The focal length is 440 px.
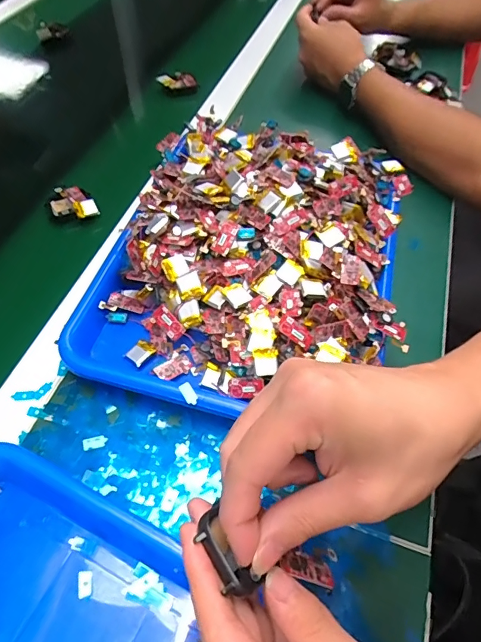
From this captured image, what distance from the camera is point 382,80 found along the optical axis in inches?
21.07

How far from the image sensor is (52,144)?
4.491ft

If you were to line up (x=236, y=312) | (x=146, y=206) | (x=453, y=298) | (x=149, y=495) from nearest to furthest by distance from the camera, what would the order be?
1. (x=149, y=495)
2. (x=236, y=312)
3. (x=146, y=206)
4. (x=453, y=298)

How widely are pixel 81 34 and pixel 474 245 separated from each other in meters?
1.06

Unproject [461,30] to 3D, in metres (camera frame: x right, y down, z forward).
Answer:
(0.369, -0.484, 0.726)

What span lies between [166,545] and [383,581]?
14.6cm

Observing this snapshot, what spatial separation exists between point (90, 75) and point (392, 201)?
108.8 cm

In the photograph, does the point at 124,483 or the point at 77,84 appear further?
the point at 77,84

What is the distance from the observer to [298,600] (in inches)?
7.41

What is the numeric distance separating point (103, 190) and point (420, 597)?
1497mm

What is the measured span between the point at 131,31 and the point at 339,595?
128.4cm

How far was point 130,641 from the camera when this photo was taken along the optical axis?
10.21 inches

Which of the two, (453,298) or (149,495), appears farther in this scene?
(453,298)

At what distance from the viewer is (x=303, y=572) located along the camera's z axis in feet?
0.67

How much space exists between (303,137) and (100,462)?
355 mm

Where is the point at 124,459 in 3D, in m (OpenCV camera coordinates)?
(-0.086, 0.102, 0.321)

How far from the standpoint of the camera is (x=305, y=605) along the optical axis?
0.613ft

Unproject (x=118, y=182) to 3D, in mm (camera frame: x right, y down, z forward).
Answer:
(-416, -471, 1481)

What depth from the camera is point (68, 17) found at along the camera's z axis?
3.495ft

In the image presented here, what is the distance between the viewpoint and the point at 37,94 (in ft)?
4.08

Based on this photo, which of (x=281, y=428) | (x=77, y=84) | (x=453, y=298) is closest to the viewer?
(x=281, y=428)

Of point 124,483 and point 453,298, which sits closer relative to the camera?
point 124,483

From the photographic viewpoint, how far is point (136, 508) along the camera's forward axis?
298 mm
